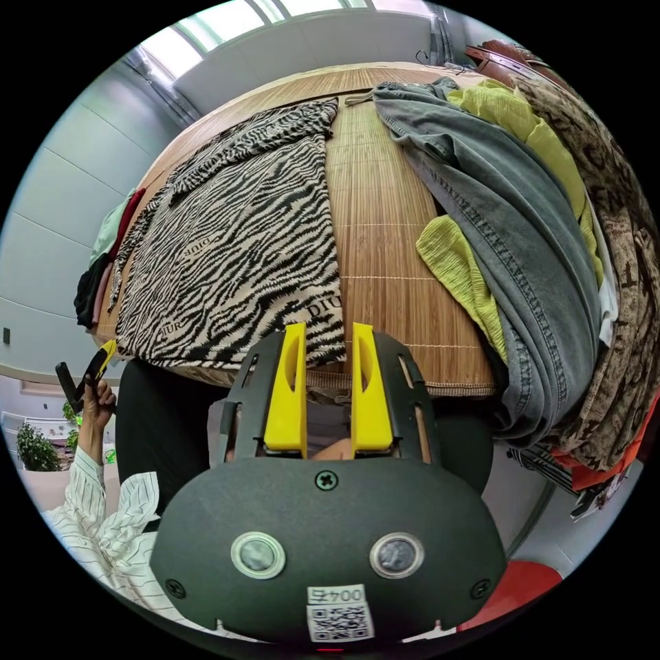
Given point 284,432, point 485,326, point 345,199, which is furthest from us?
point 345,199

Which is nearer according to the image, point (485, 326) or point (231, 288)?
point (485, 326)

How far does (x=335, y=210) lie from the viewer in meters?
0.21

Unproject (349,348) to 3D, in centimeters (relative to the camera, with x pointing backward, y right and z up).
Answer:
(-17.7, 1.6, -1.2)

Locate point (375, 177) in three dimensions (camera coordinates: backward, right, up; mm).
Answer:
(-205, 58, 214)

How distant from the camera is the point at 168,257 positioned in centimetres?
28.4

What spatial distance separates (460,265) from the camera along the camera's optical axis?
0.519 ft

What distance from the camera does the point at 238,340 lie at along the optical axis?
20.2 centimetres

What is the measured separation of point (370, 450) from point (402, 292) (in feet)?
0.50

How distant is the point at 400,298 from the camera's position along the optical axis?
175 mm

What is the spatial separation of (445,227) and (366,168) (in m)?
0.15

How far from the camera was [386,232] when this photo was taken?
0.19m

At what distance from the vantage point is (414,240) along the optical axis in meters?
0.18

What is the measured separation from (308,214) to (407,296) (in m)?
0.16

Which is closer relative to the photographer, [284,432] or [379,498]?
[379,498]

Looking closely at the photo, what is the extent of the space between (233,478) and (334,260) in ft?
0.63

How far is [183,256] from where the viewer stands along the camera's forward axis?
25.7cm

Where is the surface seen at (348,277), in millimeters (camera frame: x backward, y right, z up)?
(-191, 16, 59)

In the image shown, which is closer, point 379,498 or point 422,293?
point 379,498

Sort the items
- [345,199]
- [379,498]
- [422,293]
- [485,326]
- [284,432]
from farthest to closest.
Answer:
[345,199] → [422,293] → [485,326] → [284,432] → [379,498]

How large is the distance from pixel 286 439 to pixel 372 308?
0.14m

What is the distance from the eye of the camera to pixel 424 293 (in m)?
0.17

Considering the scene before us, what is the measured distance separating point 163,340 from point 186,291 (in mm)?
90
